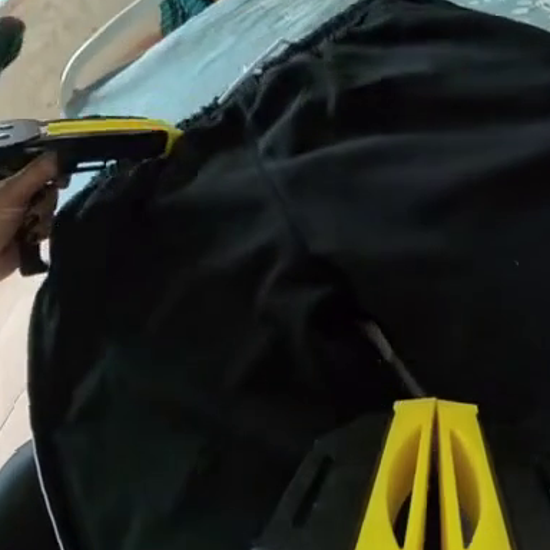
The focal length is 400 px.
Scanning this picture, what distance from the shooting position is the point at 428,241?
0.203m

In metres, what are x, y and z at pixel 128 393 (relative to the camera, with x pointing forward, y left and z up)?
(0.265, 0.102, -0.070)

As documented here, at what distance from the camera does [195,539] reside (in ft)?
0.613

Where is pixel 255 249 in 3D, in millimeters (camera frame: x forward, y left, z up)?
(240, 11, 14)

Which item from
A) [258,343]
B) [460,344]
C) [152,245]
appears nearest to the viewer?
[460,344]

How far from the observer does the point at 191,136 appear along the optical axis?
1.161ft

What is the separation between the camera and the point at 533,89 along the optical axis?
22.8 cm

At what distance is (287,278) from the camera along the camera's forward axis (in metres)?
0.210

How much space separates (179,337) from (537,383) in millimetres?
207

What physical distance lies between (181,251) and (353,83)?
0.542 ft

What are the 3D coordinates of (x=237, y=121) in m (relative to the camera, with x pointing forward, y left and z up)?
(0.345, 0.037, 0.127)

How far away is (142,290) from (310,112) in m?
0.170

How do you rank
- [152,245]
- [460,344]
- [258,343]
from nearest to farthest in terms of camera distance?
[460,344]
[258,343]
[152,245]

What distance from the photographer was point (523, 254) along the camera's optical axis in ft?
0.589

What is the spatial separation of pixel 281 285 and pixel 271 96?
0.192 meters

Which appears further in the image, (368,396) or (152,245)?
(152,245)

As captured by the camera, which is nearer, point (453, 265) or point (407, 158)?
point (453, 265)

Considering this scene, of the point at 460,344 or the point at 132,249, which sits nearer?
the point at 460,344

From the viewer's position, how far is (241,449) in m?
0.197

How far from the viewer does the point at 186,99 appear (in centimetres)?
46.8

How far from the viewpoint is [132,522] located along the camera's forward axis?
8.66 inches

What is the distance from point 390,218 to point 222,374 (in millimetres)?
125

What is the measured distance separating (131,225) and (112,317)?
7.4cm
